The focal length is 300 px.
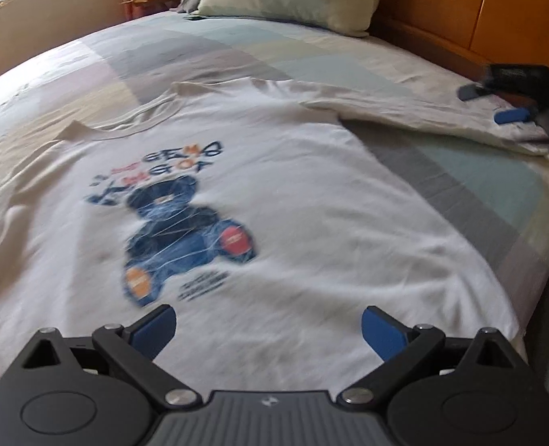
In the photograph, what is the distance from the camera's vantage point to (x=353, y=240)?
0.231 metres

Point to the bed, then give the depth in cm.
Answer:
(232, 46), 56.8 cm

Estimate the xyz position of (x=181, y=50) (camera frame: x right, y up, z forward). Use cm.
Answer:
(-20.1, 37.9, 55.6)

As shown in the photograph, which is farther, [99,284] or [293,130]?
[293,130]

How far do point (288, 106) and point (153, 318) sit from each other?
317 mm

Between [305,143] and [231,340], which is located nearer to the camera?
[231,340]

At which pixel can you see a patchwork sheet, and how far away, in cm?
[454, 176], 30.7 cm

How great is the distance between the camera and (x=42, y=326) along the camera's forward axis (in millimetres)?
164

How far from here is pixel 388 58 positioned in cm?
58.2

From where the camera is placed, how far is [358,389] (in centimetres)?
6.0

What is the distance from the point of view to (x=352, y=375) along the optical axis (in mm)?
161

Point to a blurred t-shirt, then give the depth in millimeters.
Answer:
[272, 191], 263 millimeters

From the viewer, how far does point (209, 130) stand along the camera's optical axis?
32.9 cm

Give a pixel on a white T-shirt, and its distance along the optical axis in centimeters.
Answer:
(293, 191), 26.4 centimeters

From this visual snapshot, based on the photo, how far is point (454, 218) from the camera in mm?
261

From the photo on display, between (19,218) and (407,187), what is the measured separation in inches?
15.33

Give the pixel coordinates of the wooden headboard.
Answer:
[494,6]

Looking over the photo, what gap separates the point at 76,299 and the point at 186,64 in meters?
0.465

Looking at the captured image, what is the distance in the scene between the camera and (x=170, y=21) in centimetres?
89.6

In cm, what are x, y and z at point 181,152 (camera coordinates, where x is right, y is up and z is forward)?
(-9.8, 7.5, 30.0)

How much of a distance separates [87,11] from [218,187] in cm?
229.8

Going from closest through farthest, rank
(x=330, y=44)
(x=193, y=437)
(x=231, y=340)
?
(x=193, y=437), (x=231, y=340), (x=330, y=44)
